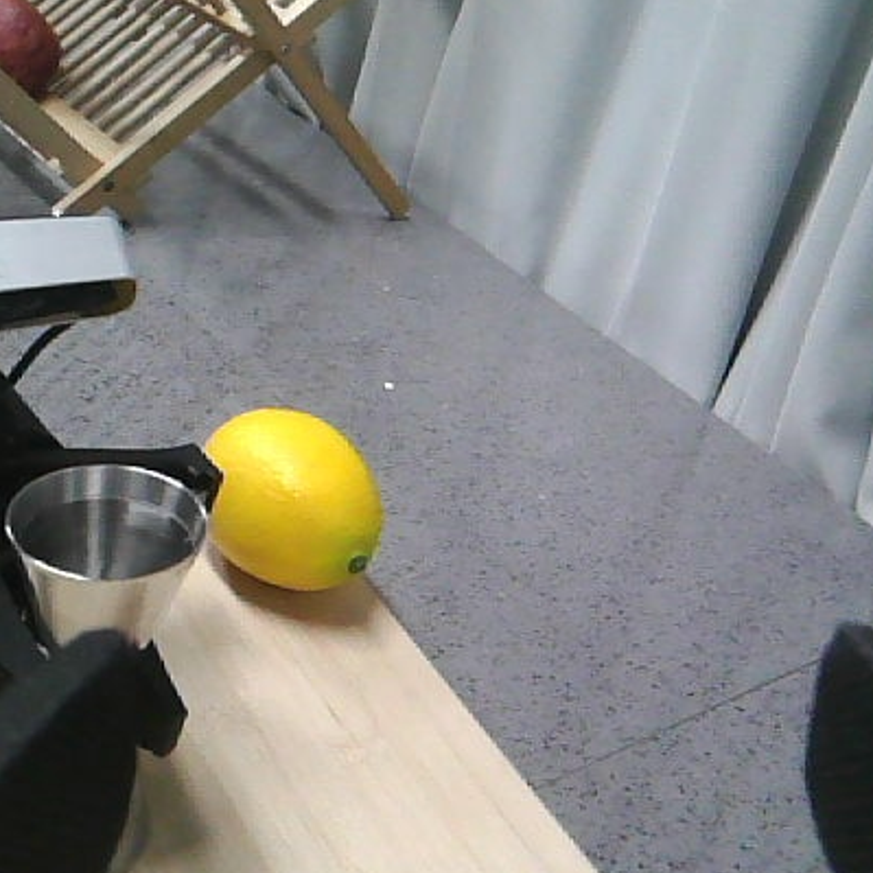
> Which would a lidar pulse from the camera bounce back from later: the lemon or the cup?
the lemon
> A person faces the camera. To push the cup toward the lemon, which way should they slide it, their left or right?
left
> Which side of the frame should the arm head for if it wants to touch the lemon: right or left?
left
> Which vertical edge of the picture, right or left, is furthest from the cup?
right
